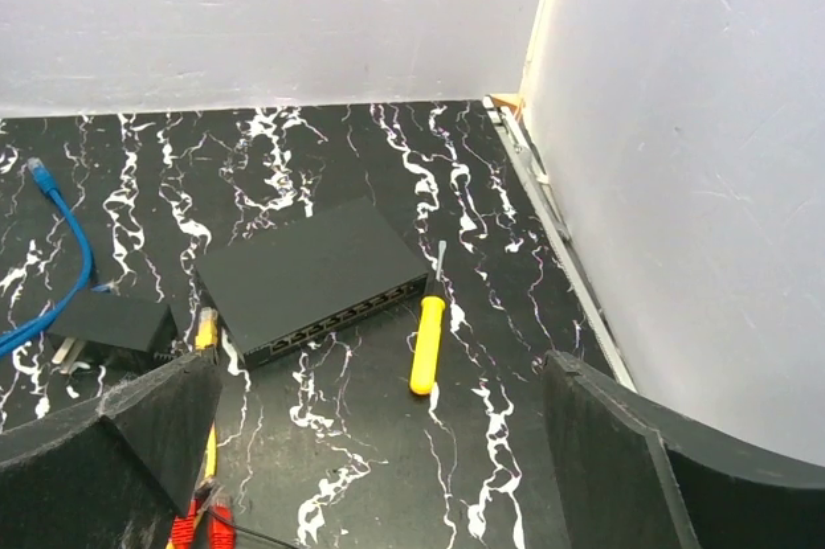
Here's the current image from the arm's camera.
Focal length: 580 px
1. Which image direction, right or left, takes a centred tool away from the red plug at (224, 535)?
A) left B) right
B) right
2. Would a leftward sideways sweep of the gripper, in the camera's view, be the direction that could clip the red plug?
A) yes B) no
A) yes
